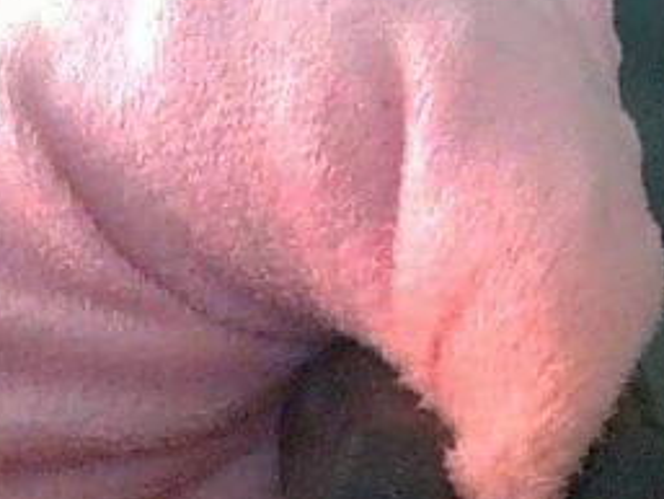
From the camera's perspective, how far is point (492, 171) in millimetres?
75

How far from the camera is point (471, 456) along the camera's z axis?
69 mm

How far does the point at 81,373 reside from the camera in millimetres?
92

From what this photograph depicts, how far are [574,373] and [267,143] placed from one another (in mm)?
31

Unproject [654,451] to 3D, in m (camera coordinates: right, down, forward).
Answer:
(0.022, 0.013, 0.069)

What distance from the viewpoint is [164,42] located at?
9.4cm

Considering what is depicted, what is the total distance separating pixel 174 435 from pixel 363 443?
2.8 centimetres

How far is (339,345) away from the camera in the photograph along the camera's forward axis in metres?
0.091

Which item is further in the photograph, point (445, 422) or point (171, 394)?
point (171, 394)

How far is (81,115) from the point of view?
0.095 m

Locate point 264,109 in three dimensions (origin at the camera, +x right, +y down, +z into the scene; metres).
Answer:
(-0.005, -0.011, 0.086)

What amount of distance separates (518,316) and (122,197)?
3.9 cm

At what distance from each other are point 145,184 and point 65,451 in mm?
24

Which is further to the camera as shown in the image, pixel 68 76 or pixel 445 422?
pixel 68 76

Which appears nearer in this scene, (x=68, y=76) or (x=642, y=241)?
(x=642, y=241)

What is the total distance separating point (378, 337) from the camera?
8.2 cm

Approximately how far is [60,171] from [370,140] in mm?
30

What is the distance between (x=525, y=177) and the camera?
75 millimetres

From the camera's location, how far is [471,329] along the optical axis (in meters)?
0.072

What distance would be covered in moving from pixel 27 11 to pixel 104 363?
0.130 feet

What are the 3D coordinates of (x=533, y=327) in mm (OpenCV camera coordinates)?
(14, 5, 69)
